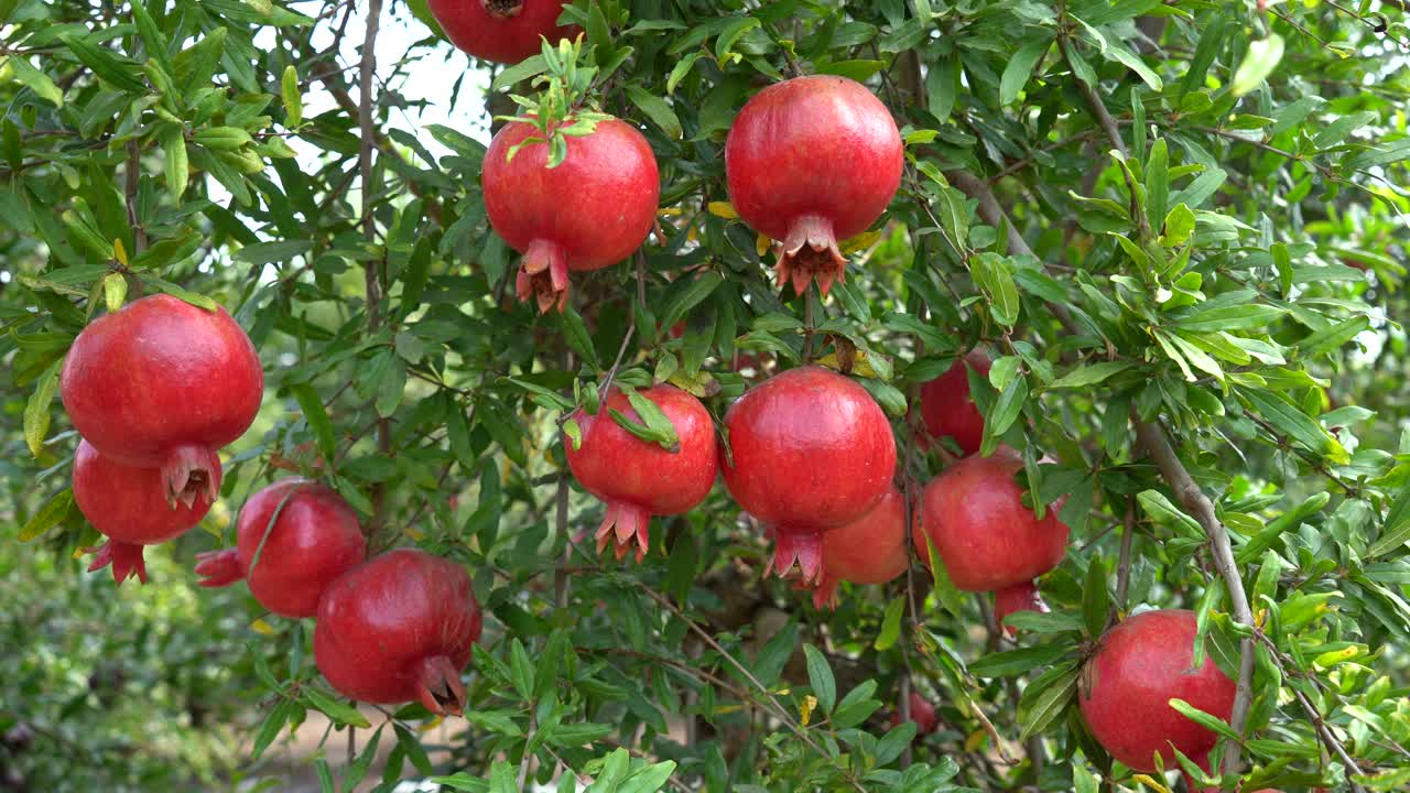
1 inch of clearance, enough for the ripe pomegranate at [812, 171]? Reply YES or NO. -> NO
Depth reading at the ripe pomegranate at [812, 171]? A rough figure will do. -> 32 inches
